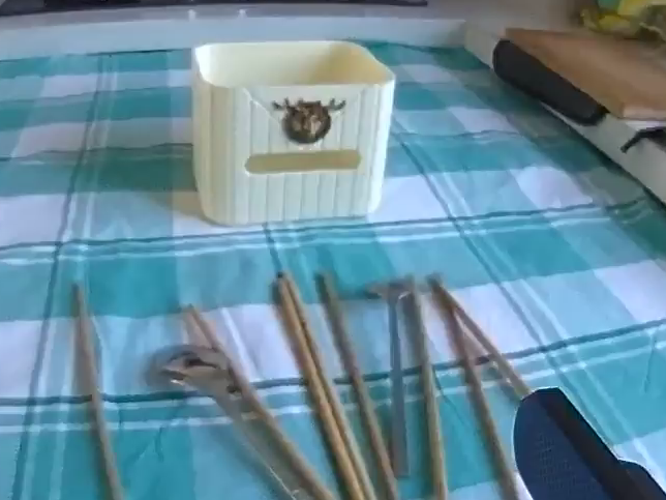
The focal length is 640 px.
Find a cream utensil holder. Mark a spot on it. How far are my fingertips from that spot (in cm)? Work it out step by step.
Where the fingertips would meet: pixel (243, 377), depth ≈ 13.1 cm
Cream utensil holder: pixel (292, 125), depth ≈ 50.5 cm
Forward = object depth − fingertip depth = 50.5 − 13.1 = 37.4 cm
Right of the fingertips ≈ 3.8 cm
Down from the fingertips ≈ -10.2 cm
Distance = √(forward² + right² + down²) = √(37.4² + 3.8² + (-10.2)²) = 39.0 cm
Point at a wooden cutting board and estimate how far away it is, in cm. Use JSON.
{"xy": [625, 78], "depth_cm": 71.7}
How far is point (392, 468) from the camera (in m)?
0.329
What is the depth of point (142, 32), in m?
0.939
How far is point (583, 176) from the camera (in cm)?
63.8
